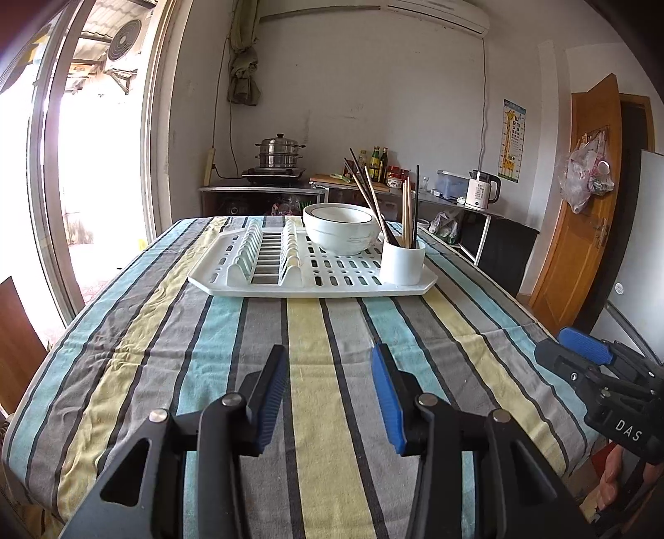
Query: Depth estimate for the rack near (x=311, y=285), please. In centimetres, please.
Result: around 36.5 cm
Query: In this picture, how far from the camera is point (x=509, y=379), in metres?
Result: around 0.231 m
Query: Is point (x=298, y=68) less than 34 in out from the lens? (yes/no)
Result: no
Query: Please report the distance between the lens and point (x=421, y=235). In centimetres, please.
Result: around 67.5 cm
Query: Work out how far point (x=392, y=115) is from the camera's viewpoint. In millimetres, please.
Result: around 1442 mm
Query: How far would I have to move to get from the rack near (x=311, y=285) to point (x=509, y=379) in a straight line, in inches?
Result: around 11.6 in
